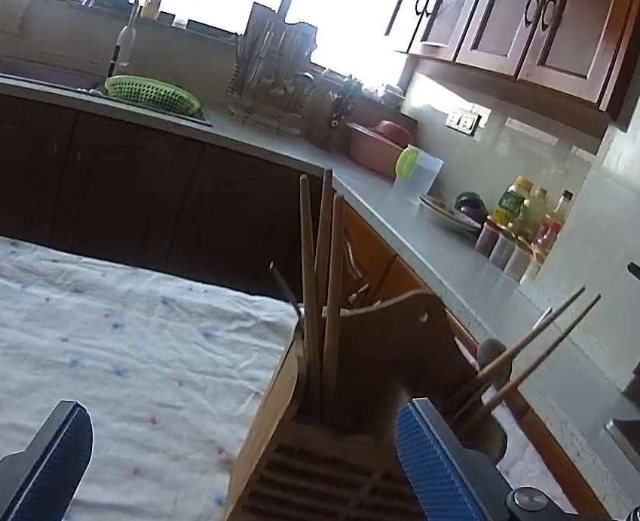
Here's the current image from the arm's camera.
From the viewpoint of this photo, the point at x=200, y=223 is 1.397 m away.
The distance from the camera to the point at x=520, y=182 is 1.477 m.
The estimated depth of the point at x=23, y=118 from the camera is 1.076 m.
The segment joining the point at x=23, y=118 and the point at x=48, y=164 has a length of 0.157 m.
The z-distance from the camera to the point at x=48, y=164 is 1.158 m.
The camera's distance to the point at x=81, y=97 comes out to 1.121 m.
